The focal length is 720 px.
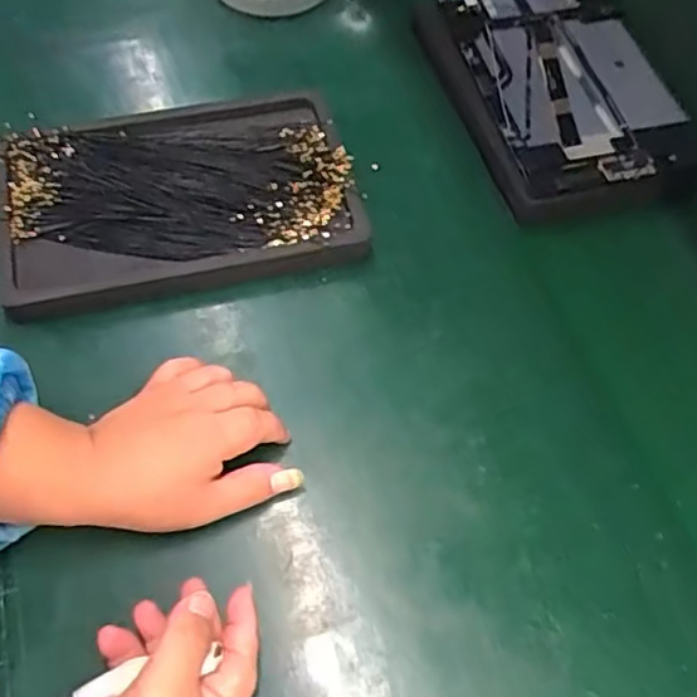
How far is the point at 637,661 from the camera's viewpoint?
379 mm

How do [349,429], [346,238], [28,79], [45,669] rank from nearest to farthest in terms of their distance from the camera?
1. [45,669]
2. [349,429]
3. [346,238]
4. [28,79]

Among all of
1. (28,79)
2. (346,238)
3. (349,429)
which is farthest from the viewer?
(28,79)

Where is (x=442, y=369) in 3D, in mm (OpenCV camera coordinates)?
(59, 13, 459)

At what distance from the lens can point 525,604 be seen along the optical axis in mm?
391

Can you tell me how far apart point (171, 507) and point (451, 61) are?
399 mm

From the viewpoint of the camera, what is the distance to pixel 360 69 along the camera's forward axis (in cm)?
58.9

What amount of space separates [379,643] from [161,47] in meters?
0.489

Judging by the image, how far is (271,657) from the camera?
369 mm

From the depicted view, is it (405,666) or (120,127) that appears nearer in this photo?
(405,666)

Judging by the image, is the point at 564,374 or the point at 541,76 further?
the point at 541,76

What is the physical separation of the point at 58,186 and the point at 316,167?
181 millimetres

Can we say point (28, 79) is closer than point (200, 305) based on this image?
No

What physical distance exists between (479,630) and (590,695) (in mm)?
61

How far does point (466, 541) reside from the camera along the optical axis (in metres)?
0.407

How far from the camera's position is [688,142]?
52.5 centimetres

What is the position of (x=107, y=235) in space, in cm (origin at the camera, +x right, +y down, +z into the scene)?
(-16.5, -7.7, 48.6)

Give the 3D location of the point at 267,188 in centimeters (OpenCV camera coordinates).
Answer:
(-5.7, -11.2, 50.4)

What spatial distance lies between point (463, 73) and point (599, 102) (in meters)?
0.103

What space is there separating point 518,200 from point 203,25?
0.301m

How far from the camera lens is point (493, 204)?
0.522 metres

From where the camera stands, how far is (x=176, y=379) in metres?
0.414

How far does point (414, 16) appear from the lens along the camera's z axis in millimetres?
594
